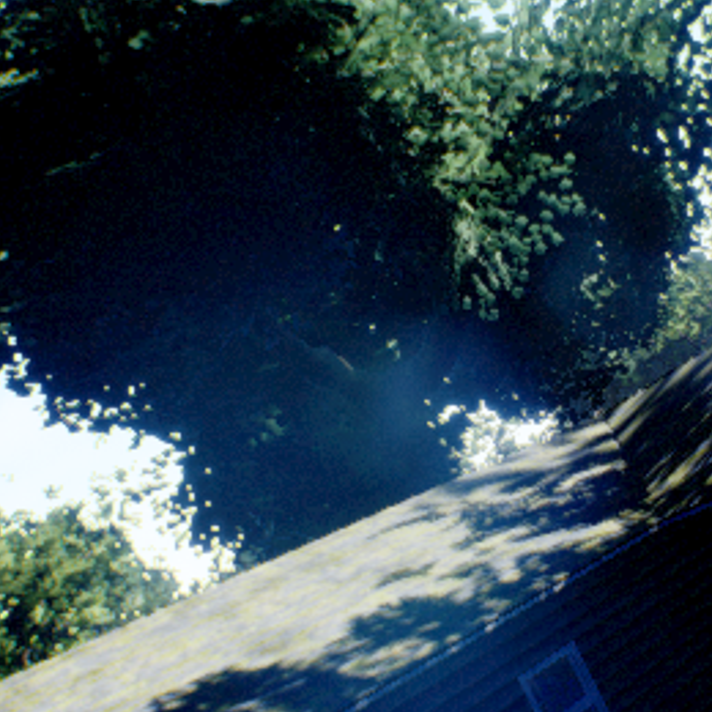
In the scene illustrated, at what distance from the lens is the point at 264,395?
996 inches

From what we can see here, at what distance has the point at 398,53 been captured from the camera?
19589 mm

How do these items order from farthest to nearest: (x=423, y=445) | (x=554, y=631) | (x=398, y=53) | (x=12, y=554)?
(x=12, y=554) > (x=423, y=445) > (x=398, y=53) > (x=554, y=631)

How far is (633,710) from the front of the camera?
1164cm

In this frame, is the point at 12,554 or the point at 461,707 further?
the point at 12,554

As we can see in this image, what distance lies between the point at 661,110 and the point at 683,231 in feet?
12.5

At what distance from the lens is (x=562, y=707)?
1582cm

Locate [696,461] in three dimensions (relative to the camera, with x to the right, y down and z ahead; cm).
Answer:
(497, 154, 1207)

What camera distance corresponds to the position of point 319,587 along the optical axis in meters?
13.7

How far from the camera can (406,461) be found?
28.0 meters

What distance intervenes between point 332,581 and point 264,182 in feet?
34.1

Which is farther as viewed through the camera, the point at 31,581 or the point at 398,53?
the point at 31,581

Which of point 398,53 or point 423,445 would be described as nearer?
point 398,53

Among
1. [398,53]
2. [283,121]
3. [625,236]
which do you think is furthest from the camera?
[625,236]

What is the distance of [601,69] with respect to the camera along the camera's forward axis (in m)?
22.9

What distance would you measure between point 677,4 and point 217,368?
16700 mm

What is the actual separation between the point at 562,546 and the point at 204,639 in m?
5.20

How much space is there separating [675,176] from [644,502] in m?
15.9

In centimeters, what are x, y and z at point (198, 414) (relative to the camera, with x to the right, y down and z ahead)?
(-404, 159, 2537)

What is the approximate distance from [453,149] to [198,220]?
5.98 metres

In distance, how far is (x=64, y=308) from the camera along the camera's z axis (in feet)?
73.8

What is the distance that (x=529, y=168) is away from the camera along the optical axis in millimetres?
19533

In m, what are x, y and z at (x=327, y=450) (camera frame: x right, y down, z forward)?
(-0.67, 2.86, 27.44)
